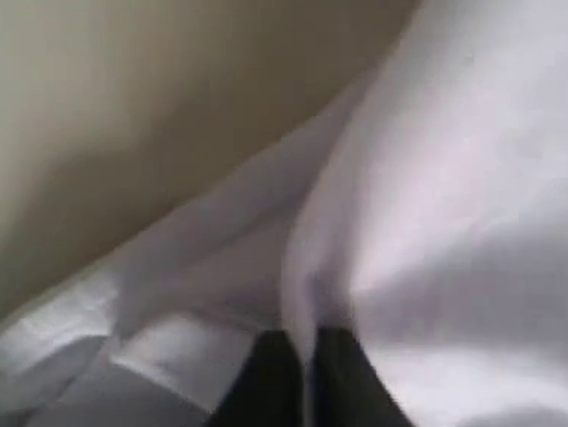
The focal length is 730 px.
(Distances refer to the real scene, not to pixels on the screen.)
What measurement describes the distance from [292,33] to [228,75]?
1.5cm

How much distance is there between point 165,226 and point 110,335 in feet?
0.09

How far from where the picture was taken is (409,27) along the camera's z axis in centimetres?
12.3

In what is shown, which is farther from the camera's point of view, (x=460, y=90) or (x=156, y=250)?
(x=156, y=250)

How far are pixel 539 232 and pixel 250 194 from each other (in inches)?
2.11

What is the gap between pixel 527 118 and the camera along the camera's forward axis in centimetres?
12.2

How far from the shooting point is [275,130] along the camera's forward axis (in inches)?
5.50

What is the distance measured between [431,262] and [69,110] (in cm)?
7.5

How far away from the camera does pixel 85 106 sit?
141 millimetres

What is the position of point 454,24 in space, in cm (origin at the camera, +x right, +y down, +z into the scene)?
(2.7, -3.0, 11.7)

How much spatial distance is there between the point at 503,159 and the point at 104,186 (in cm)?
7.9

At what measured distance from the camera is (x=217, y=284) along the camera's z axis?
0.14 metres

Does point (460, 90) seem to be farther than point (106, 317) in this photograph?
No

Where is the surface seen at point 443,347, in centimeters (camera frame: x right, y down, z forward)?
(3.0, 2.5, 13.6)

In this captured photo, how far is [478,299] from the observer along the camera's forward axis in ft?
0.44

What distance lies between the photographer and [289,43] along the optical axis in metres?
0.13

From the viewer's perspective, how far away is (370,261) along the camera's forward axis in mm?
130

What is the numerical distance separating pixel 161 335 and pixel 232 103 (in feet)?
0.15

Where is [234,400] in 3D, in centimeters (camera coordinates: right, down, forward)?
(-0.6, 2.3, 9.3)

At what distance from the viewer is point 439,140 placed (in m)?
0.12

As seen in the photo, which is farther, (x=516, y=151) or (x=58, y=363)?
(x=58, y=363)
